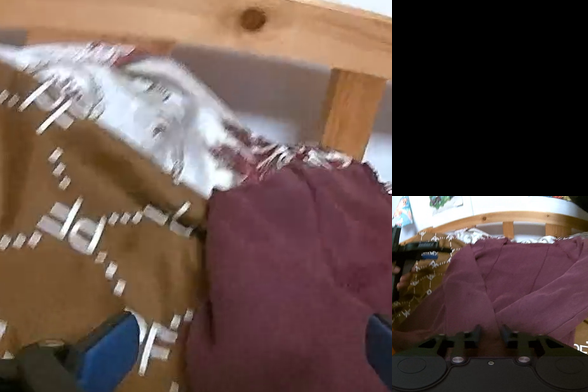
Q: The surface at <161, 56> or the surface at <326, 206>: which one is nearer the camera?
A: surface at <326, 206>
Q: Estimate depth: the wooden bed rail @ <186, 12>. Report lengths in m.
A: 0.356
Q: Can you tell me which is farther away, the surface at <76, 333> or the white printed pillow @ <154, 108>?
A: white printed pillow @ <154, 108>
